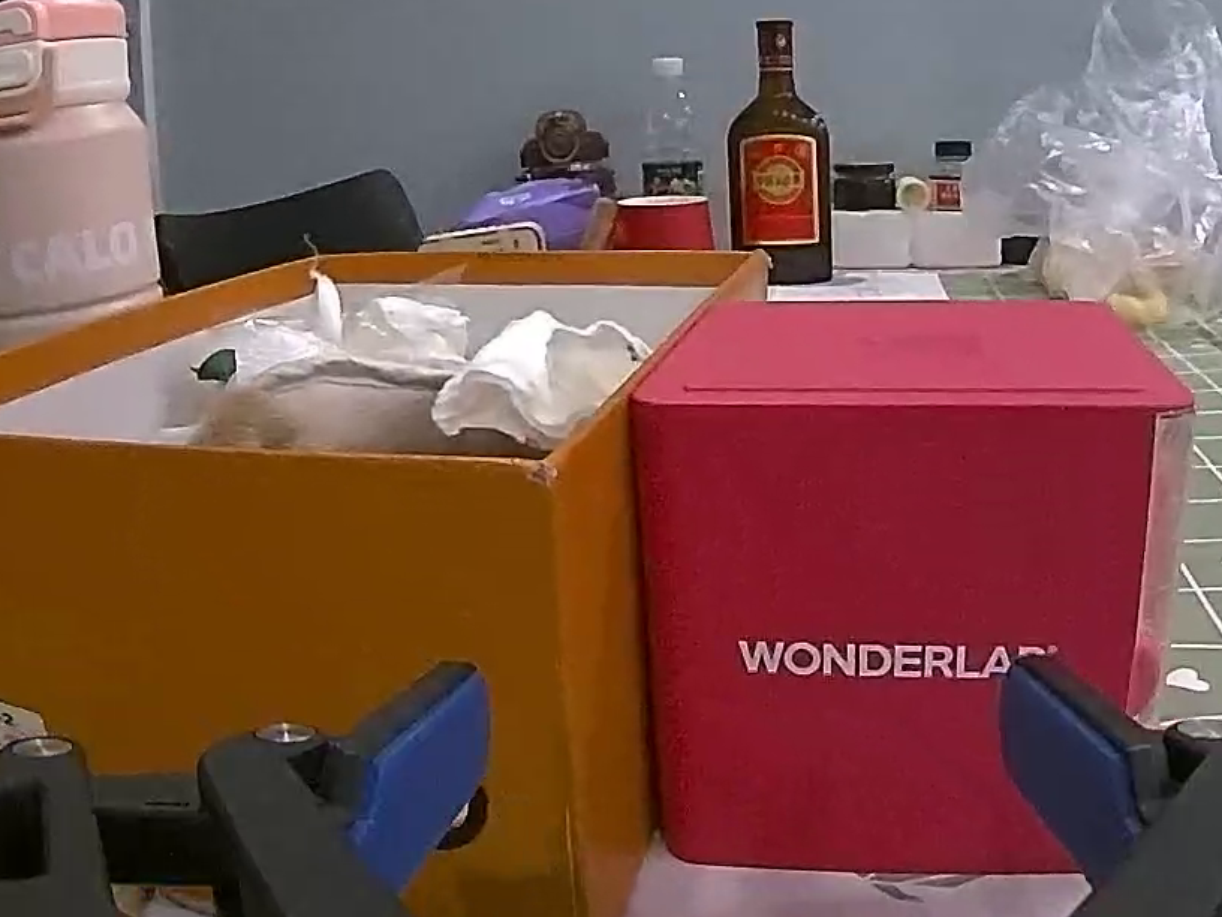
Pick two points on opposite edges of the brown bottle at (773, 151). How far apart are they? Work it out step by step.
Real size ≈ 9.4 cm
Endpoints: (728, 152), (828, 151)
Size in the image = √((828 − 728)² + (152 − 151)²) = 100 px
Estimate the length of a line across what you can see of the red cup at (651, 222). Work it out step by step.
Real size ≈ 8.3 cm
Endpoints: (614, 222), (712, 222)
Size in the image = 712 − 614 = 98 px
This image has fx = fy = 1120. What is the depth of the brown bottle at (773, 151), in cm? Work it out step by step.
Distance = focal length × real size / size in the image = 1120 × 9.4 / 100 = 105.3 cm
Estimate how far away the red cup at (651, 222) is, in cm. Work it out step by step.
Distance = focal length × real size / size in the image = 1120 × 8.3 / 98 = 94.9 cm
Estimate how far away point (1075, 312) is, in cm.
30.9
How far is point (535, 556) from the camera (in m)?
0.189
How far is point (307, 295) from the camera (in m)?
0.477
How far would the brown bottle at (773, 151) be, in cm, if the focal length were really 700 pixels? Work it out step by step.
Distance = focal length × real size / size in the image = 700 × 9.4 / 100 = 65.8 cm
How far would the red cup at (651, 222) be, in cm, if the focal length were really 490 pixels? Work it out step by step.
Distance = focal length × real size / size in the image = 490 × 8.3 / 98 = 41.5 cm
